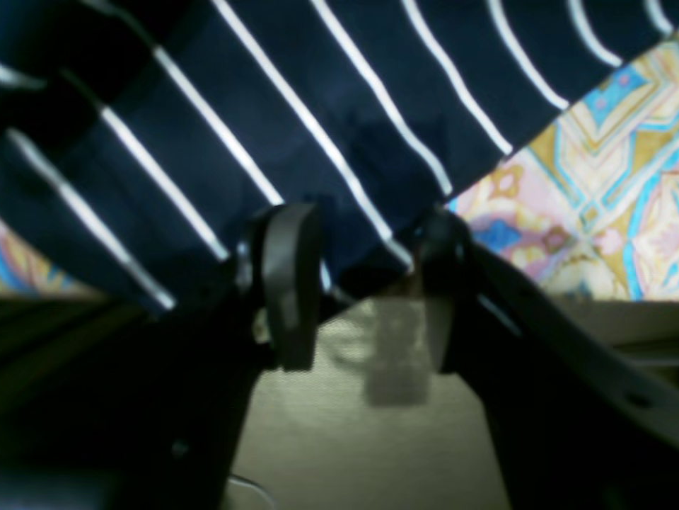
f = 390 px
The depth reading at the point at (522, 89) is 14.1 cm.
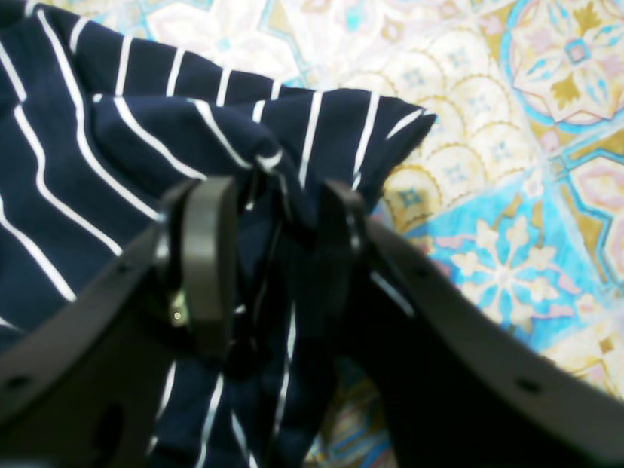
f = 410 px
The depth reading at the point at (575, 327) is 23.8 cm.
